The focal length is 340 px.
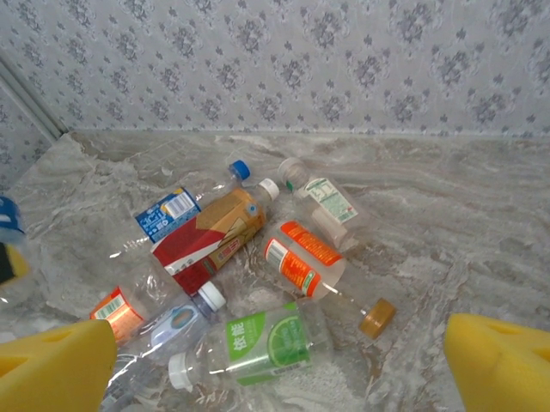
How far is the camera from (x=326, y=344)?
31.8cm

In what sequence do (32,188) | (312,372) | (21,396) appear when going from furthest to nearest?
(32,188)
(312,372)
(21,396)

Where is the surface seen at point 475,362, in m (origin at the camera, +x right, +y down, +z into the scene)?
(0.049, 0.038, 0.081)

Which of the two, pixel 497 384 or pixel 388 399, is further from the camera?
pixel 388 399

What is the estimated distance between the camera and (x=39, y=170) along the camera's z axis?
2.232 ft

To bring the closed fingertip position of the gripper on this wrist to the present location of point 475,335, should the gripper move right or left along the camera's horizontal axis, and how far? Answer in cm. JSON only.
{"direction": "right", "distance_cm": 4.7}

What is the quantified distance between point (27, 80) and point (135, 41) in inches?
12.69

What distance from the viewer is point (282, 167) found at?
0.477 metres

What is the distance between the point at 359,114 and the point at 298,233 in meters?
0.279

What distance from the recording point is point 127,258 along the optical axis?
1.583ft

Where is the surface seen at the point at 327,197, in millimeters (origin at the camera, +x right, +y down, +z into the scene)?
(62, -10, 406)

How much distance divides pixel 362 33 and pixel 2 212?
19.39 inches

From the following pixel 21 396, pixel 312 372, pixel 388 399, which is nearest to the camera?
pixel 21 396

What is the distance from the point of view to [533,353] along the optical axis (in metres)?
0.068

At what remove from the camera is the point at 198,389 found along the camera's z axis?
348mm

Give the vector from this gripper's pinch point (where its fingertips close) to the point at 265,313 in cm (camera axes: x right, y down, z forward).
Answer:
(-1.2, 7.1, 23.8)

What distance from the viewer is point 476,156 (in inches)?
18.83

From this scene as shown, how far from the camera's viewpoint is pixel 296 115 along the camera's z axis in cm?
59.3

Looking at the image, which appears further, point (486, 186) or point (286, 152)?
point (286, 152)

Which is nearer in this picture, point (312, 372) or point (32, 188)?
point (312, 372)

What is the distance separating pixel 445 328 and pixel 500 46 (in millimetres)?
358

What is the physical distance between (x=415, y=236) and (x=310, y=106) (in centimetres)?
28.3

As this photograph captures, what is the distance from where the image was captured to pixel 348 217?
0.382 meters

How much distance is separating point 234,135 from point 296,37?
211mm

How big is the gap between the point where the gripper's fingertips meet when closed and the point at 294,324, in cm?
23.7

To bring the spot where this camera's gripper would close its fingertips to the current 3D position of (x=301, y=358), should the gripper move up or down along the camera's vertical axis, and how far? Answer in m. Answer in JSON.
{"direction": "down", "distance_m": 0.104}

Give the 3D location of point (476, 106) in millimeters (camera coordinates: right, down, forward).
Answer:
(296, -149, 492)
